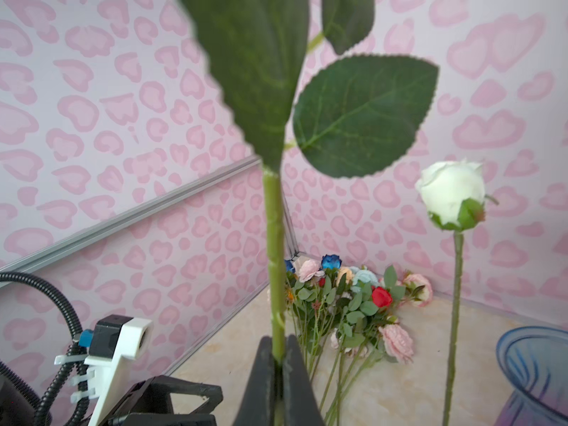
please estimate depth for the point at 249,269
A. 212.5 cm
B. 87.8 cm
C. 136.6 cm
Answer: B
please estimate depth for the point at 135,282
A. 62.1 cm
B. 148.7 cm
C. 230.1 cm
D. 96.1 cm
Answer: A
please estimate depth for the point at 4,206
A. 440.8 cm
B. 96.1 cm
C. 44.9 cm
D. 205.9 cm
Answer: C
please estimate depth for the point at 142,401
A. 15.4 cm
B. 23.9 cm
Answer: B
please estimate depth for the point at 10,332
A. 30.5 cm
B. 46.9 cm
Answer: B
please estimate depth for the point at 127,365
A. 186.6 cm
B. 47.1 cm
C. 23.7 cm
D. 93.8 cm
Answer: C
